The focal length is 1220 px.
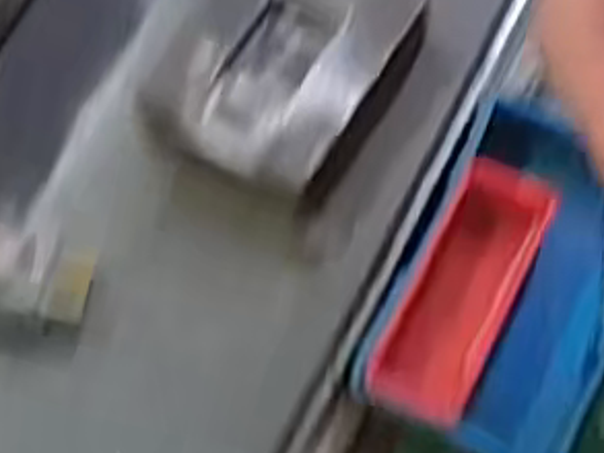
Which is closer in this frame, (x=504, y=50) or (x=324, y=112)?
(x=324, y=112)

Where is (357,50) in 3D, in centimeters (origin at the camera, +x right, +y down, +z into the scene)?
(1.8, -5.6, 38.6)

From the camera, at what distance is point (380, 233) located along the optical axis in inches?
15.86

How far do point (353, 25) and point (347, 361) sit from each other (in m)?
0.108

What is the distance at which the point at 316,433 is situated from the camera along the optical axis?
39.7 cm

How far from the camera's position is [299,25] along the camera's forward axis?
0.402 metres

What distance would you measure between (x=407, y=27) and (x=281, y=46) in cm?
4.2

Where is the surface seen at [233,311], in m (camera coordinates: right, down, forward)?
(-0.023, 0.028, 0.405)

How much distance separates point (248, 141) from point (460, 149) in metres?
0.073

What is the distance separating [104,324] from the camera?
0.406m

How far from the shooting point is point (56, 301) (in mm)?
380

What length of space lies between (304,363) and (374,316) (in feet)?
0.095

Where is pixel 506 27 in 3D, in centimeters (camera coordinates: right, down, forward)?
(7.2, -7.0, 43.2)

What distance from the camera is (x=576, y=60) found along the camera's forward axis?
238 mm

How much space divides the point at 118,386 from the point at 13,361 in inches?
1.40

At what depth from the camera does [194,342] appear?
407 millimetres

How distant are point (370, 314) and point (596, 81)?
0.566ft

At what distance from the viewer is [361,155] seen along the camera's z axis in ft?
1.324

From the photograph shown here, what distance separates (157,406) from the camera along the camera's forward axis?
0.408m

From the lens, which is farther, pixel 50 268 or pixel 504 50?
pixel 504 50
